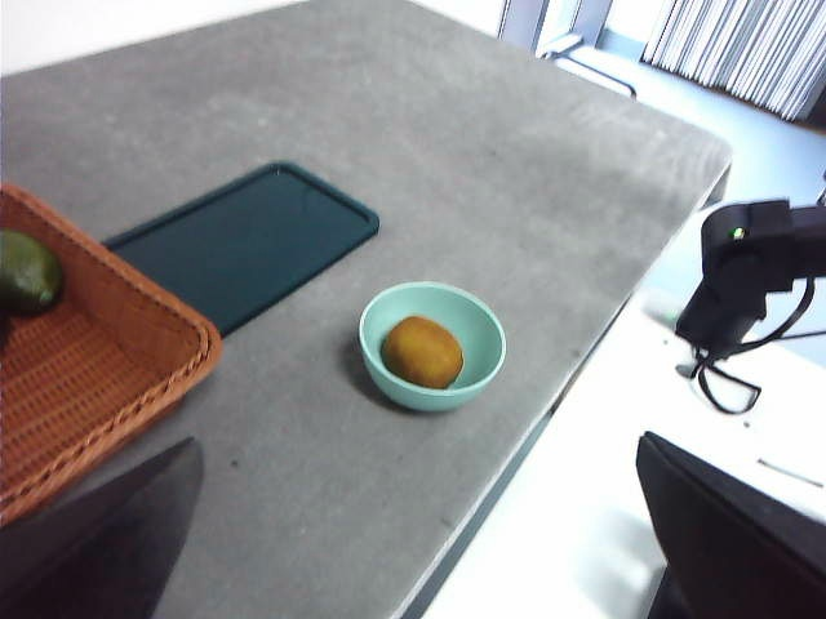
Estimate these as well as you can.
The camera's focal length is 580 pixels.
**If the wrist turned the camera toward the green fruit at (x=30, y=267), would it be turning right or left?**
Left

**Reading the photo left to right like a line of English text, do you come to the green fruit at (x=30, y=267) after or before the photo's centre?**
Before

